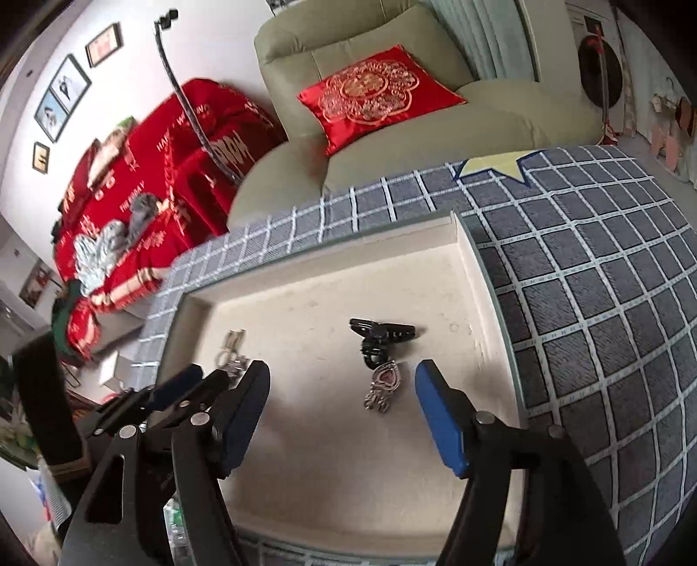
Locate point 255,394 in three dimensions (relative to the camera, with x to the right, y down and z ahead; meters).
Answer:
(-0.033, 0.037, 0.095)

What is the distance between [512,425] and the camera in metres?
0.102

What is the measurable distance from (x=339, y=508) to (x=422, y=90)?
84.3 cm

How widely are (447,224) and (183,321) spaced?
280 millimetres

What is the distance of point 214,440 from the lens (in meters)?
0.068

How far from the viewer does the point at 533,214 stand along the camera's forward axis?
0.184 meters

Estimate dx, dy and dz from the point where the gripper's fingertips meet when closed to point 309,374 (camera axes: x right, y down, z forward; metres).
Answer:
(-0.024, 0.019, 0.059)

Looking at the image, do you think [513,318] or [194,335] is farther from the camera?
[194,335]

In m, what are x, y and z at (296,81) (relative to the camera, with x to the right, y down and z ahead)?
(-0.171, -0.818, 0.758)

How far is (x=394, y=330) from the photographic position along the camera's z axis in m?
0.165

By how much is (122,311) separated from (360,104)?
1.491 m

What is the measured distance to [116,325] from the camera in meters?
1.203

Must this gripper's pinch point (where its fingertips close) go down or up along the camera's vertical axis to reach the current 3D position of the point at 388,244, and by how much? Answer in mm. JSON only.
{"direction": "up", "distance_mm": 78}

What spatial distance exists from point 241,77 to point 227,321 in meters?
1.510

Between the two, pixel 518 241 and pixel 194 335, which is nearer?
pixel 518 241

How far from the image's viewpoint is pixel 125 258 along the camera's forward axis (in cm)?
103.4

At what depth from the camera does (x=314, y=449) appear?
15.4 centimetres

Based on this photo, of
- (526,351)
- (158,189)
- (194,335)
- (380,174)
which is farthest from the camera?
(158,189)

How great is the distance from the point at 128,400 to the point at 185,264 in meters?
0.290

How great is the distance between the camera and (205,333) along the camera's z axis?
266 millimetres

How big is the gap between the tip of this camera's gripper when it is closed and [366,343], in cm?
4.4

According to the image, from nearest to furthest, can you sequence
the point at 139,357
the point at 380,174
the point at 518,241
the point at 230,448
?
the point at 230,448 < the point at 518,241 < the point at 139,357 < the point at 380,174

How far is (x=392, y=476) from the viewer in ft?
0.419

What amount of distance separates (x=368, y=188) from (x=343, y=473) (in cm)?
28.5

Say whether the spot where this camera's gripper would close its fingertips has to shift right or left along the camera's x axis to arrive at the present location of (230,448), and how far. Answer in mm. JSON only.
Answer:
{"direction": "left", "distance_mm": 35}

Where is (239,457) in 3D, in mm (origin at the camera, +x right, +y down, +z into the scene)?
(-34, 53, 73)

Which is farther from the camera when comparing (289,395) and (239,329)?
(239,329)
